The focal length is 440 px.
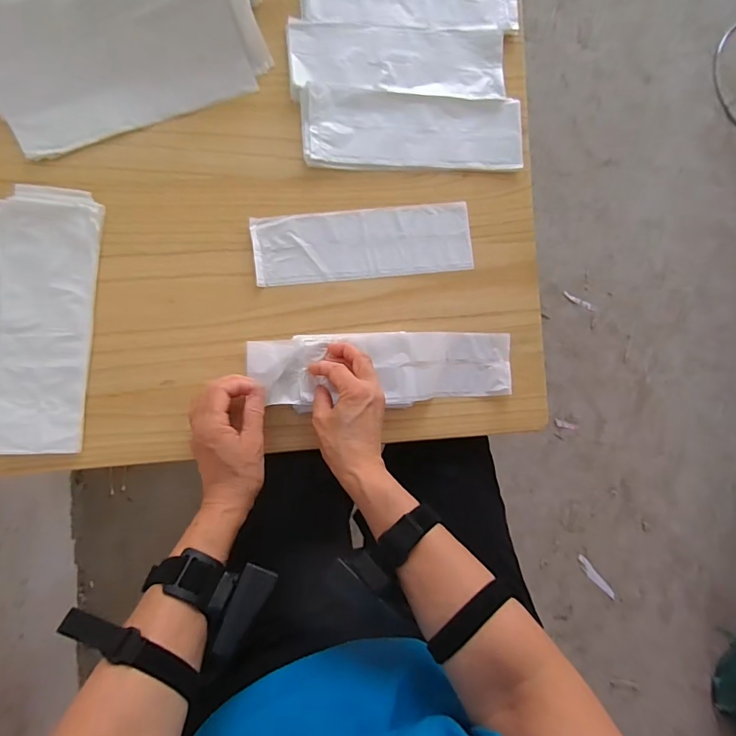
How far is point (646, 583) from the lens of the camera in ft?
3.30

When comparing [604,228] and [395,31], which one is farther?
[604,228]

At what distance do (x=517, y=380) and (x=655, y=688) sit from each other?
976 millimetres

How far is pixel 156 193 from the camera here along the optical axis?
1.518 feet

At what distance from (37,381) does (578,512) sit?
1044mm

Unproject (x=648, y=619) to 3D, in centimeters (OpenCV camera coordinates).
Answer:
(63.1, 56.6, 99.3)

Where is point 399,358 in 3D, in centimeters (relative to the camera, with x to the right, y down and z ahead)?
(3.4, -1.1, 47.8)

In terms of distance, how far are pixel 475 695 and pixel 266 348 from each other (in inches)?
13.69

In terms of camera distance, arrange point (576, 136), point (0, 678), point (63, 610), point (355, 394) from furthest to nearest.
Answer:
point (576, 136) > point (63, 610) > point (0, 678) > point (355, 394)

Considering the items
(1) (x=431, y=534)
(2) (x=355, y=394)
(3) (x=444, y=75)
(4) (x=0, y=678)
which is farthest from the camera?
(4) (x=0, y=678)

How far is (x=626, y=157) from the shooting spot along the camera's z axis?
3.347 feet

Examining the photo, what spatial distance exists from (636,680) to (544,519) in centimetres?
41.3

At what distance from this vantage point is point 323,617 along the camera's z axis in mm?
398

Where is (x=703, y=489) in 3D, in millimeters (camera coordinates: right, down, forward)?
(783, 284, 1032)

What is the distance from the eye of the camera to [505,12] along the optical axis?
515mm

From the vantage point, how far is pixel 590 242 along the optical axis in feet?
3.42

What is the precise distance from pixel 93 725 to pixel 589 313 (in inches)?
42.07

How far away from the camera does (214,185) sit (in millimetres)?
471

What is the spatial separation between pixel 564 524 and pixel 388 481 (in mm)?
807

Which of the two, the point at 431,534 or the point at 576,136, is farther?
the point at 576,136

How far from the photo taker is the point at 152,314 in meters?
0.45

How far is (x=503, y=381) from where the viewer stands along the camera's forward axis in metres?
0.50

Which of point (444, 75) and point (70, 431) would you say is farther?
point (444, 75)
